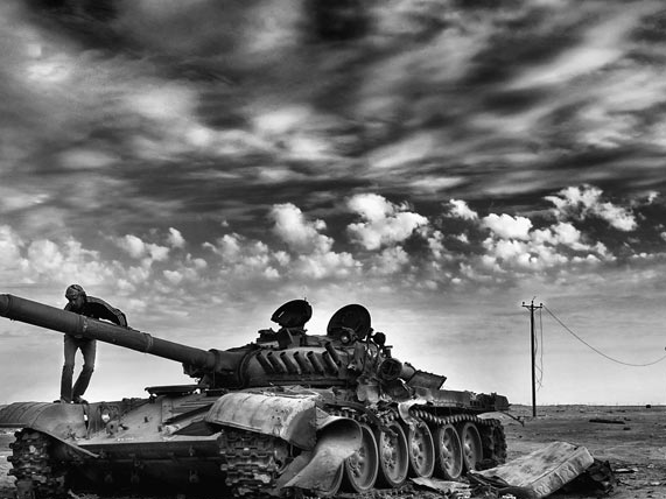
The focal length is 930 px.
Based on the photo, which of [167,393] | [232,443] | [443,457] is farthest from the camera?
[443,457]

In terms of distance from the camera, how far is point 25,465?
13.3m

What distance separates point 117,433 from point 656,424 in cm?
3947

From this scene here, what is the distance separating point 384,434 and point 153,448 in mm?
4398

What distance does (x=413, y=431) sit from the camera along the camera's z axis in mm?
16838

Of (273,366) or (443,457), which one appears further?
(443,457)

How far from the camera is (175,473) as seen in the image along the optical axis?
13412 millimetres

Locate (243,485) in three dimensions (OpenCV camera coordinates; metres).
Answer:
(-1.18, 3.11, 12.18)

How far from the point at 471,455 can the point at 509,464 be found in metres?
5.33

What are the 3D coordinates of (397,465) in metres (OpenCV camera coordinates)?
(1.11, 3.78, 16.32)

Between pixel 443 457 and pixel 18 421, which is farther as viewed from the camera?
pixel 443 457

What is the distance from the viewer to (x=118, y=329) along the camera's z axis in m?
13.8

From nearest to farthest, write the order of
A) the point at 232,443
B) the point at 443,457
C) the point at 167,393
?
the point at 232,443
the point at 167,393
the point at 443,457

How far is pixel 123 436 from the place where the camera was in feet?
44.1

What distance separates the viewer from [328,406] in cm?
1396

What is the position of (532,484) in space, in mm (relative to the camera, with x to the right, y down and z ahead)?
(2961, 3514, 14127)

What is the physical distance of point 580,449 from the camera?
15.6 meters

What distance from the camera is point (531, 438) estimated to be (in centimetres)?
3481

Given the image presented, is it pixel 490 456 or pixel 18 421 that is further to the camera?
pixel 490 456

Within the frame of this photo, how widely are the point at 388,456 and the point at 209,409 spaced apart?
3.81m

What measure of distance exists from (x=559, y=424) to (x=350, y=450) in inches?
1403

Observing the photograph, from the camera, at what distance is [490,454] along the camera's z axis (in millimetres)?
21540

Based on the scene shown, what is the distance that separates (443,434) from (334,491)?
5.80 m
